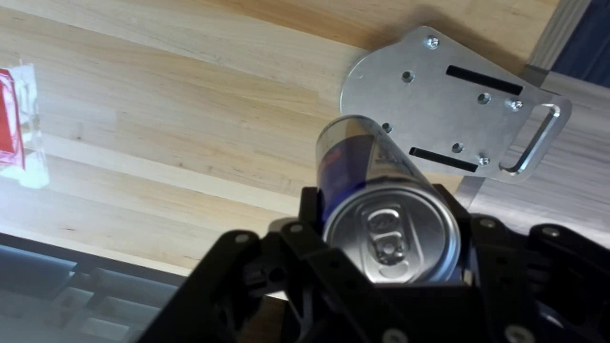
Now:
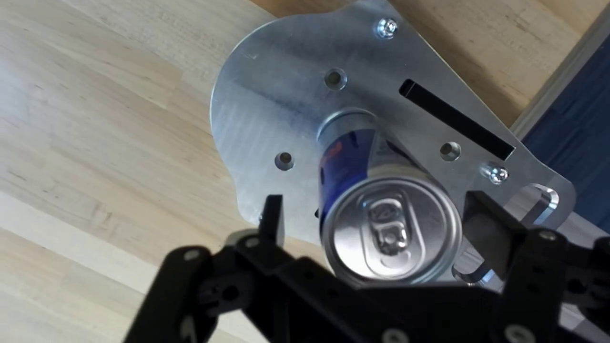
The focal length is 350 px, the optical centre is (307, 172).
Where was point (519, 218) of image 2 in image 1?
[537, 126]
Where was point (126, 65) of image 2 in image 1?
[288, 98]
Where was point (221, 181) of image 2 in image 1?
hidden
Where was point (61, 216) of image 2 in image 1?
[264, 187]
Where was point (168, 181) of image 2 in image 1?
hidden
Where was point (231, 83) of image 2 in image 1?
[349, 94]
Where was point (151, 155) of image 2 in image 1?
[308, 142]
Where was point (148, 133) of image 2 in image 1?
[305, 131]
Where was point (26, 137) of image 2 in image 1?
[240, 149]
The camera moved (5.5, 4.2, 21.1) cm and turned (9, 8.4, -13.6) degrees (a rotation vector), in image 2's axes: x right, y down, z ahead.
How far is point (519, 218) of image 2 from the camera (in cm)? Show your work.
Match in image 1: (537, 126)
Lens distortion: small
With the camera's turn undone = (537, 126) rotated by (-9, -8.4, 13.6) degrees = (468, 228)
Shift in x = 468 - 519 = -51 px
Pixels from centre = 468 - 307 = 161 px
Depth = (focal length * move right - pixels from centre * move ahead) / shift = (350 * 5.5 - 161 * 21.1) / (-51) = (1925 - 3397.1) / (-51) = -1472.1 / (-51) = 28.9 cm
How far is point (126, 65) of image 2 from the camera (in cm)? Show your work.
Match in image 1: (288, 98)
Lens distortion: small
With the camera's turn undone = (288, 98) rotated by (-9, -8.4, 13.6) degrees = (249, 145)
Shift in x = 249 - 126 = 123 px
Pixels from centre = 249 - 307 = -58 px
Depth = (focal length * move right - pixels from centre * move ahead) / shift = (350 * 5.5 - (-58) * 21.1) / 123 = (1925 - (-1223.8)) / 123 = 3148.8 / 123 = 25.6 cm
